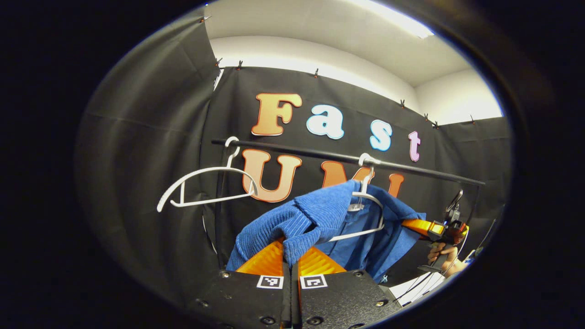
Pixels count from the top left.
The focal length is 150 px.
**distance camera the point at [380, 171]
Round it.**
30 inches

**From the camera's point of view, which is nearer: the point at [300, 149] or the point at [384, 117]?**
the point at [300, 149]

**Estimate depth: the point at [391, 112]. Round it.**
31 inches

